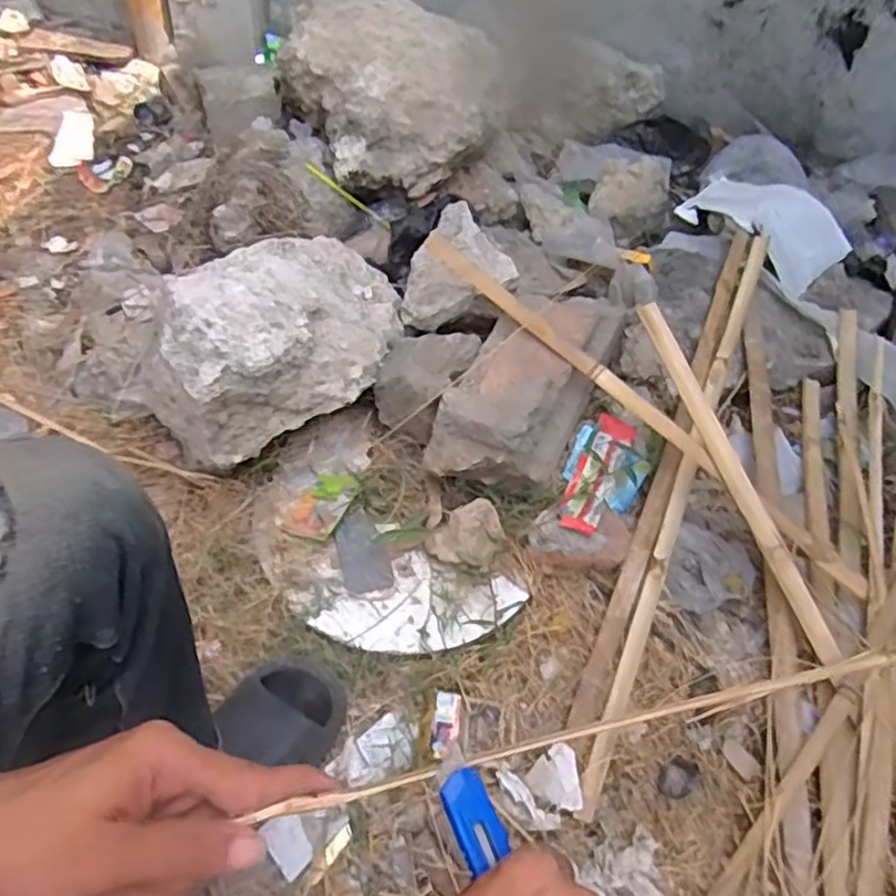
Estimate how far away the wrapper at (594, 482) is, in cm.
97.0
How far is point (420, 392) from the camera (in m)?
0.926
